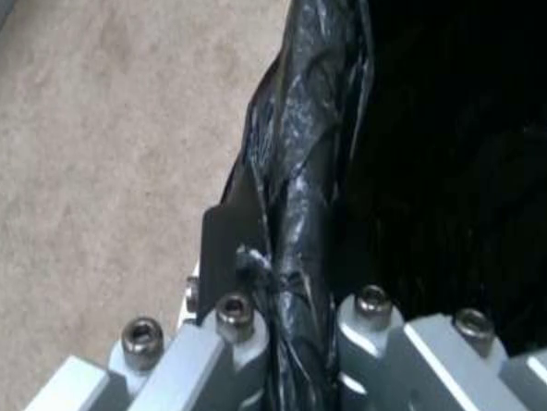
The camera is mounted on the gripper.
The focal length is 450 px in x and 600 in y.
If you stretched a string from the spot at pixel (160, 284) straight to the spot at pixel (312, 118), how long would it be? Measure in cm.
36.6 cm
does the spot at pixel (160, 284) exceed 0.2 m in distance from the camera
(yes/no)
Yes
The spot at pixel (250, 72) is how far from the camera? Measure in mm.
593 mm
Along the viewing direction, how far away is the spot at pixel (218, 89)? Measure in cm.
58.2 cm
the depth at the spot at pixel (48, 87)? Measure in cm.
59.7 cm
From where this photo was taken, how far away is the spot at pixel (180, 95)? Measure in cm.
58.0 cm
